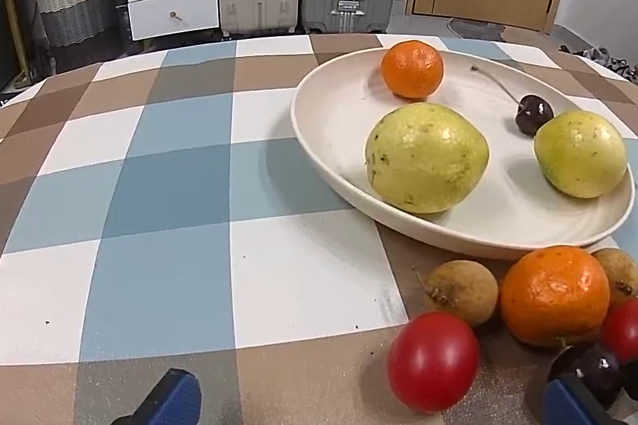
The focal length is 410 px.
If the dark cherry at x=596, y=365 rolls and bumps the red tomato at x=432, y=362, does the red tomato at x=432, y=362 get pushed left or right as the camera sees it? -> left
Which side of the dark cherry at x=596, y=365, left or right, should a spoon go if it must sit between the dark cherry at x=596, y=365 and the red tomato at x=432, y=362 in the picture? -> left
